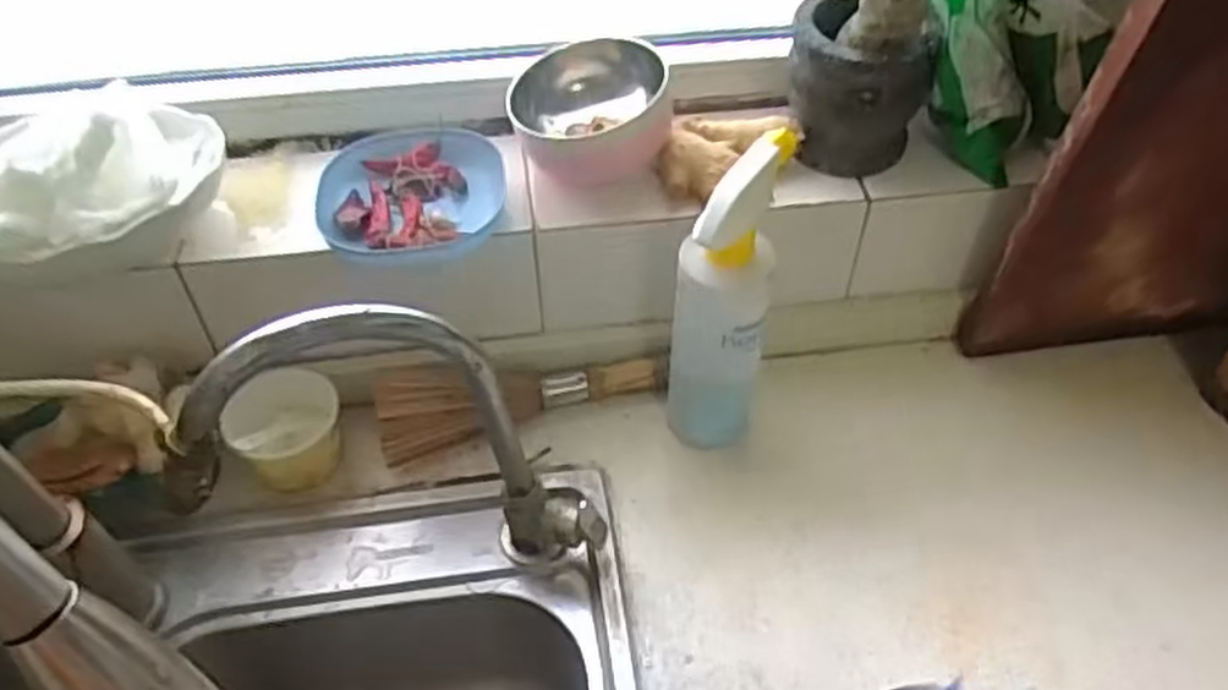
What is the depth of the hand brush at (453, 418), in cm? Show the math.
Edge pixels: (380, 439), (667, 356)
Actual span across the view ≈ 23.4 cm
Span in pixels = √((667 − 380)² + (439 − 356)²) = 299 px
Focal length ≈ 950 px
Distance = focal length × actual span ÷ span in pixels = 950 × 23.4 ÷ 299 = 74.3 cm
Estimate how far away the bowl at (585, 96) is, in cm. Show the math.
Edge pixels: (505, 110), (672, 110)
Actual span across the view ≈ 12.3 cm
Span in pixels = 672 − 505 = 167 px
Distance = focal length × actual span ÷ span in pixels = 950 × 12.3 ÷ 167 = 70.0 cm
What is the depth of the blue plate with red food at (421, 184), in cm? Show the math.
Edge pixels: (315, 197), (505, 187)
Actual span across the view ≈ 14.0 cm
Span in pixels = √((505 − 315)² + (197 − 187)²) = 190 px
Distance = focal length × actual span ÷ span in pixels = 950 × 14.0 ÷ 190 = 70.0 cm
